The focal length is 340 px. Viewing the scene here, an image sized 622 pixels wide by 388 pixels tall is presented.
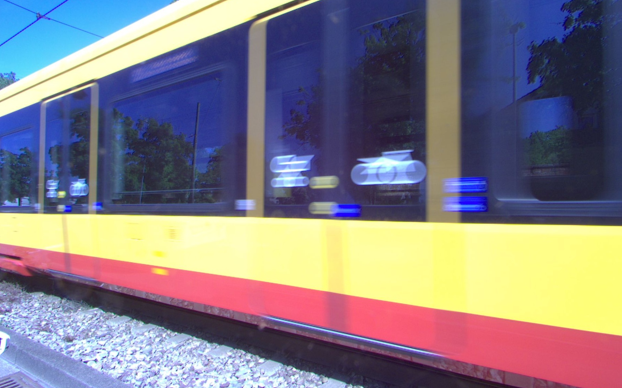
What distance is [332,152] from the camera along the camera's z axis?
247 centimetres

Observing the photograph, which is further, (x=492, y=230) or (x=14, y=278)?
(x=14, y=278)

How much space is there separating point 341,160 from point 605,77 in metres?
1.47

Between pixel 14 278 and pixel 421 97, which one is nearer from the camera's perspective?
pixel 421 97

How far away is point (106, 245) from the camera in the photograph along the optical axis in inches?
159

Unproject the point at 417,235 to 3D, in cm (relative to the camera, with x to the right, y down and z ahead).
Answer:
(65, 25, 208)

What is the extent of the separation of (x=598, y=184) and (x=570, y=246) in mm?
337

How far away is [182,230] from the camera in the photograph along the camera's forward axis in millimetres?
3269

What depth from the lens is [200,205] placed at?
3.11m

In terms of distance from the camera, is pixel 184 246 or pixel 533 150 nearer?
pixel 533 150

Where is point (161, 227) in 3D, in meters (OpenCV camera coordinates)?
(-1.50, 0.32, 3.44)

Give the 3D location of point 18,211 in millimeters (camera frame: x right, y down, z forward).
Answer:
(-4718, 273, 5553)

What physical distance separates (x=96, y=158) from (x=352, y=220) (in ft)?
15.2

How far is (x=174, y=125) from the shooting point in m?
3.46

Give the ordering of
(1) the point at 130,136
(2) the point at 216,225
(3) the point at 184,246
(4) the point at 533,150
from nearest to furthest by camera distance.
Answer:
(4) the point at 533,150, (2) the point at 216,225, (3) the point at 184,246, (1) the point at 130,136

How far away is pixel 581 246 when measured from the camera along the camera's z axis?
5.84 feet

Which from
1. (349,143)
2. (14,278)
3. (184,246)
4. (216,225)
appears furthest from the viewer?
(14,278)

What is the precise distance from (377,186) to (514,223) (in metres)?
0.84

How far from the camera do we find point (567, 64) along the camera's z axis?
6.12 feet

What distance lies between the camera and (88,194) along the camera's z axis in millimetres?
5177

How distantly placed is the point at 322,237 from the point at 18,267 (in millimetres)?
7173

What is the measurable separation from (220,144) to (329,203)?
47.5 inches

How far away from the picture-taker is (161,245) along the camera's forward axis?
11.4 ft
